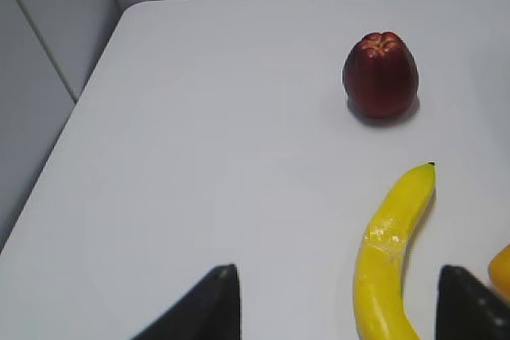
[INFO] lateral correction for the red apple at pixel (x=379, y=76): right
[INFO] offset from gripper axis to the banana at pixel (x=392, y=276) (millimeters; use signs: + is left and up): (-43, -124)
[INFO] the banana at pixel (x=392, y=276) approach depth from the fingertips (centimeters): 19.8
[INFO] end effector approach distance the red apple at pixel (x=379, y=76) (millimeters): 352
